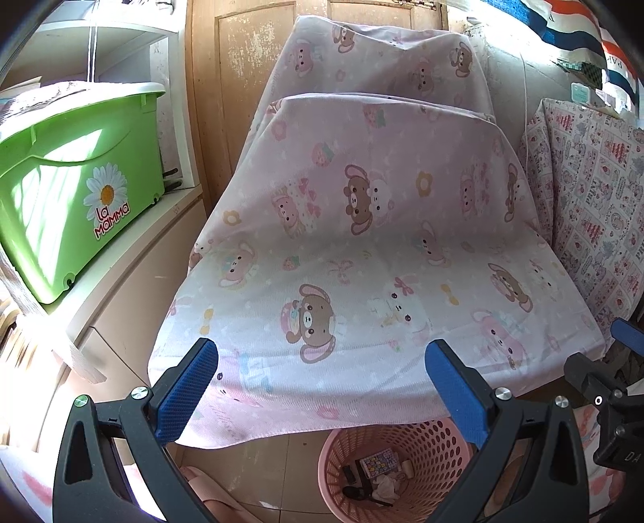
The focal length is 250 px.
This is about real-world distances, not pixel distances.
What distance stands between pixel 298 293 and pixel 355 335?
8.1cm

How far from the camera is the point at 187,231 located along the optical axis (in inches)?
20.27

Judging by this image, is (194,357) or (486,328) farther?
(486,328)

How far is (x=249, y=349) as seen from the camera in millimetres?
209

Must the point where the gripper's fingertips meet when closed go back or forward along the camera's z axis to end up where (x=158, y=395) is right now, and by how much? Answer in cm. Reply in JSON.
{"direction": "back", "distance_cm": 6.8}

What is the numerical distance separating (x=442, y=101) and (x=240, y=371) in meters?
0.57

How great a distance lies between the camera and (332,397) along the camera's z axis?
6.88 inches

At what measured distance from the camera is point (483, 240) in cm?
34.5

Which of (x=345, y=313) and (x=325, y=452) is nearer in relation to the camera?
(x=345, y=313)

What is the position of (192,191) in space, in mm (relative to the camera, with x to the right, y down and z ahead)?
(-308, -185, 517)

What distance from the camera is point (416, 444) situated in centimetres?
39.3

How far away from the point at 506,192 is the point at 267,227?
1.251 feet

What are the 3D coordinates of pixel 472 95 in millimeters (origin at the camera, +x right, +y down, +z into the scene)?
(312, -355, 341)

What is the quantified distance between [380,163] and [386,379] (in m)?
0.25

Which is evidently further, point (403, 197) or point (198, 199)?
point (198, 199)

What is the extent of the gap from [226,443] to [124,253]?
0.32 meters

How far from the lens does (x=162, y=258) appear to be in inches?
16.60

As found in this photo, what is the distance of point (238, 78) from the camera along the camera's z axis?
51.2cm

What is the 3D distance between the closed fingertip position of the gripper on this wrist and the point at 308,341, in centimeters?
9.2

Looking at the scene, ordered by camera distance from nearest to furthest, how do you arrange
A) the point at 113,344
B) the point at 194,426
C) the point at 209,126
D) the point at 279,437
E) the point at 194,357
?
the point at 194,357 → the point at 194,426 → the point at 113,344 → the point at 279,437 → the point at 209,126

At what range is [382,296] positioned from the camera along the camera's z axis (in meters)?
0.26

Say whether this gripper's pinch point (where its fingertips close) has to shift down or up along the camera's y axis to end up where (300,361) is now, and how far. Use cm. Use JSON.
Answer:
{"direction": "down", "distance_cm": 4.4}

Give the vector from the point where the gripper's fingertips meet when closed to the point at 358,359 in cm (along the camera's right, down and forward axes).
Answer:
(3.2, 4.3, 7.0)

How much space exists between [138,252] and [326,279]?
1.083ft

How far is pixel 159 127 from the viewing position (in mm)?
455

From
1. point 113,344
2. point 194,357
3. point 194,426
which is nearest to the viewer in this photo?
point 194,357

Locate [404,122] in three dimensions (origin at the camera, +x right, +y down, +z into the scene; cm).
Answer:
(10.4, -18.1, 25.5)
